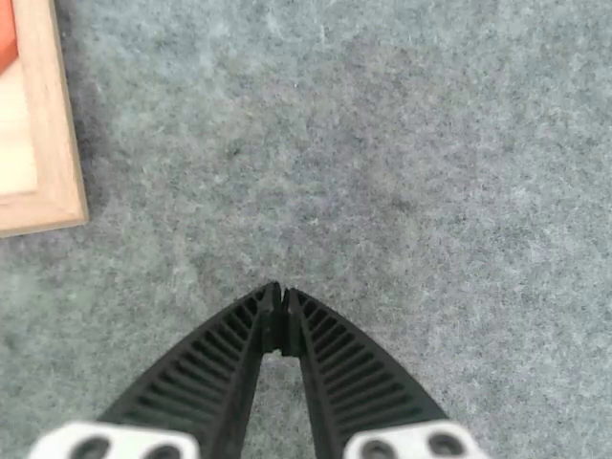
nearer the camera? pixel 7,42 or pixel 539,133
pixel 7,42

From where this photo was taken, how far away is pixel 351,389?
around 8.9 cm

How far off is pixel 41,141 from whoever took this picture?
around 12.6 cm

